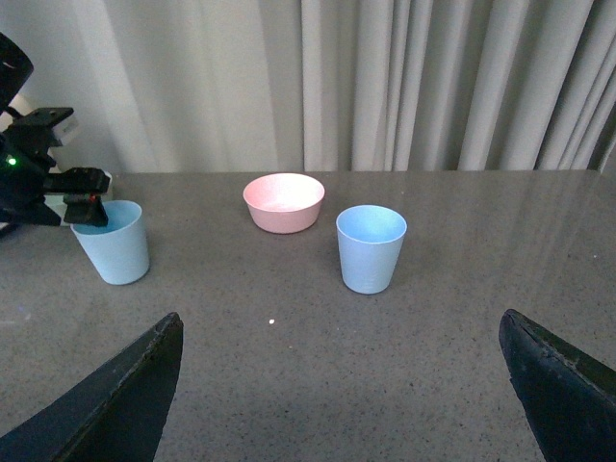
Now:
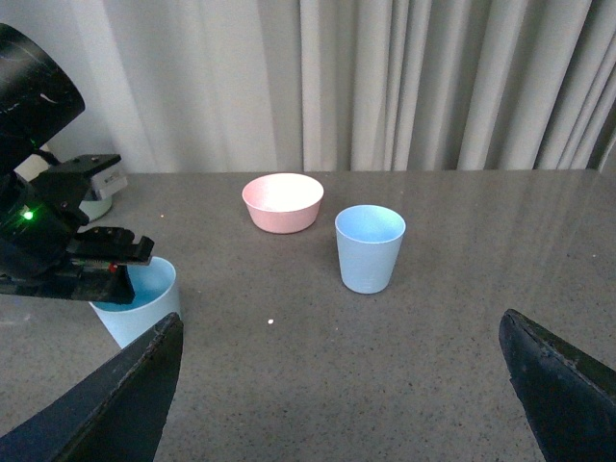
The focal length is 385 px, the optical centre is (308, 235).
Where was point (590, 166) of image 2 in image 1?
[591, 167]
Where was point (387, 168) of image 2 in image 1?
[388, 169]
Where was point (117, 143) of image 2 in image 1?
[119, 143]
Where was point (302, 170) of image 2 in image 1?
[303, 170]
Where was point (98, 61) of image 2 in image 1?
[99, 60]
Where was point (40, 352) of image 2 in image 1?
[42, 352]
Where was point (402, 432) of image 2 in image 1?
[403, 432]
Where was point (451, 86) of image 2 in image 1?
[452, 86]
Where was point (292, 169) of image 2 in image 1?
[292, 169]
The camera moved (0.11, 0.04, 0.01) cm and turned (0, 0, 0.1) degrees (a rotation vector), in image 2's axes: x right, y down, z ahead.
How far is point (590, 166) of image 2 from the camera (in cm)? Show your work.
Same point in image 1: (591, 167)
Lens distortion: small
Corrected for the turn = (591, 167) rotated by (0, 0, -0.1) degrees = (591, 167)
Parallax in x = 591 − 590 = 1 px, too small to triangulate
Depth by eye ≈ 73.1 cm
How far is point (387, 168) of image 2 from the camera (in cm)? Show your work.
Same point in image 1: (388, 169)
Lens distortion: small
Corrected for the turn = (388, 169) rotated by (0, 0, -0.1) degrees = (388, 169)
Parallax in x = 388 − 387 = 1 px, too small to triangulate
Depth by eye ≈ 73.1 cm
